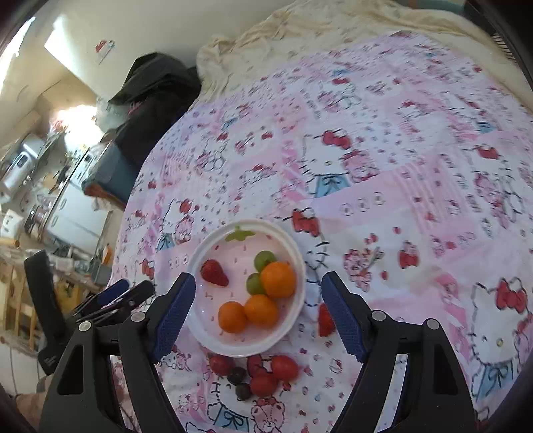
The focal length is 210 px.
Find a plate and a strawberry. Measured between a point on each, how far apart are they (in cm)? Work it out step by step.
Plate: pixel (236, 254), depth ≈ 31.9 cm
Strawberry: pixel (212, 272), depth ≈ 29.3 cm
Difference across the image ≈ 4.1 cm
Depth difference = 31.9 − 29.3 = 2.6 cm
Distance = √(difference across the image² + depth difference²) = √(4.1² + 2.6²) = 4.9 cm
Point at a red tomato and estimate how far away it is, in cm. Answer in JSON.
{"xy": [285, 369], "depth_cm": 18.1}
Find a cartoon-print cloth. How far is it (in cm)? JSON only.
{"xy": [387, 143], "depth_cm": 24.6}
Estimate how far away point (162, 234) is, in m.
0.397
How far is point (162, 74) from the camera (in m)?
0.815
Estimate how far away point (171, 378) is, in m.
0.242
